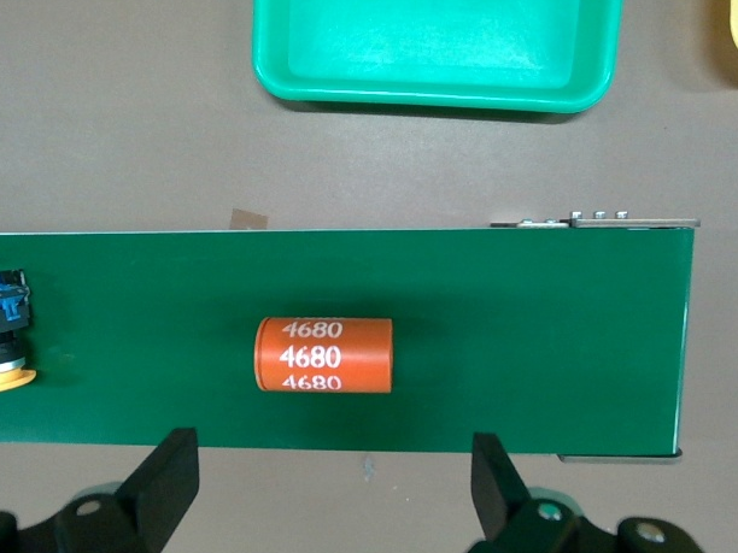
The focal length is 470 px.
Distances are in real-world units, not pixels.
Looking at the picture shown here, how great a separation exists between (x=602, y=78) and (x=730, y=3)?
0.359 ft

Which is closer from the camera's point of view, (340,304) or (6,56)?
(340,304)

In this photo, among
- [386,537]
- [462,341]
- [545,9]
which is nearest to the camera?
[462,341]

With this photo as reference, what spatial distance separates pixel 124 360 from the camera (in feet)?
1.025

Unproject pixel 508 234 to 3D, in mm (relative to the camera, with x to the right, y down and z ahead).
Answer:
(86, -26, 288)

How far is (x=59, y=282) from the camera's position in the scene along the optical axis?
1.008ft

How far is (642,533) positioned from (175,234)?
0.930 ft

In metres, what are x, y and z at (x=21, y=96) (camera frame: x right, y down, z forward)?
(-0.277, -0.143, 0.367)

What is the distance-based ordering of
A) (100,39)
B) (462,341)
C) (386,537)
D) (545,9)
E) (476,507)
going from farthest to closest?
(386,537)
(100,39)
(545,9)
(462,341)
(476,507)

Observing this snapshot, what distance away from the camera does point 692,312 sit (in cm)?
35.6

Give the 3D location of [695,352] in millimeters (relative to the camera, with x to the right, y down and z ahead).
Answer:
(254, 59, 359)

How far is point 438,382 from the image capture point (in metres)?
0.302

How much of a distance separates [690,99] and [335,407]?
0.336m

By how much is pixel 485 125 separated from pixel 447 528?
32.9 centimetres

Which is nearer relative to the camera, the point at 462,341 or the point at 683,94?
the point at 462,341

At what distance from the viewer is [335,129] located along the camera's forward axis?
1.165 ft

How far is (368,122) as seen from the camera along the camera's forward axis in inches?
13.90

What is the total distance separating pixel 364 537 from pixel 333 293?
0.774 feet

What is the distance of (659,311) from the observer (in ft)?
0.958

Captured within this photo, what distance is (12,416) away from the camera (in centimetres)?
32.2

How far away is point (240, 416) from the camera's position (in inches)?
12.28

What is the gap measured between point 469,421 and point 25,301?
11.93 inches

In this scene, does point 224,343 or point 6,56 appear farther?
point 6,56
